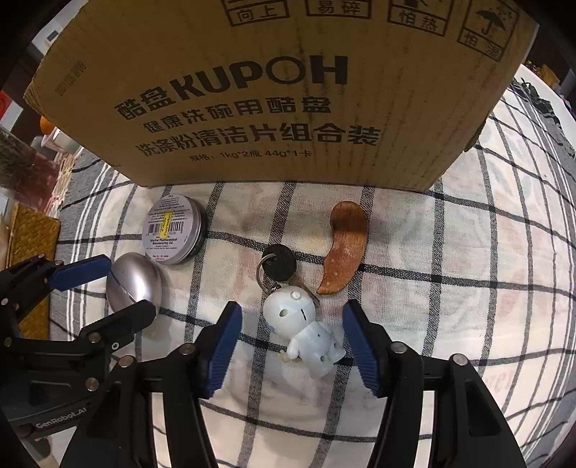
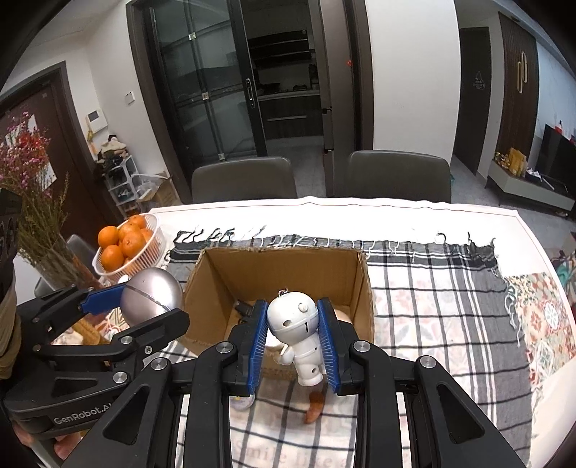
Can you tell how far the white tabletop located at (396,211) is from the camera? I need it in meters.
approx. 0.560m
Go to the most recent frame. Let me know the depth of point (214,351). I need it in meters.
approx. 0.075m
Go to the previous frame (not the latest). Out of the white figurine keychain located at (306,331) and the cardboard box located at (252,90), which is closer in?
the cardboard box
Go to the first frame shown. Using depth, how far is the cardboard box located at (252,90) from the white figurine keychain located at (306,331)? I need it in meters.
approx. 0.107m
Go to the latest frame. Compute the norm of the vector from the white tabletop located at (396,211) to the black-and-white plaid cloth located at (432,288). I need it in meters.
approx. 0.256m
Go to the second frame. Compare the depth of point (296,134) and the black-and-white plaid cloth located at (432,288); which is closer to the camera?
the black-and-white plaid cloth located at (432,288)
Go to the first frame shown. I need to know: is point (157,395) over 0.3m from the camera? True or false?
false
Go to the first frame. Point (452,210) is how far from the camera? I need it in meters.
approx. 0.123m
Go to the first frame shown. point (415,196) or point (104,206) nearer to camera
point (415,196)
